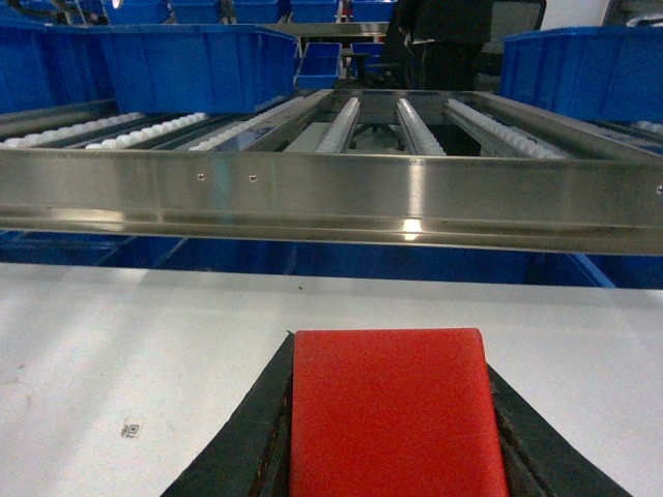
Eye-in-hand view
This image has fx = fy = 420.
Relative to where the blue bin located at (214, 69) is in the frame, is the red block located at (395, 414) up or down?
Down.
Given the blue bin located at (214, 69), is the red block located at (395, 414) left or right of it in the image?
Right.
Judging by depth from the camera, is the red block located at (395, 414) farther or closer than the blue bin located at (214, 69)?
Closer.
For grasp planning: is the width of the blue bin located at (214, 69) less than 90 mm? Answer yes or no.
No.
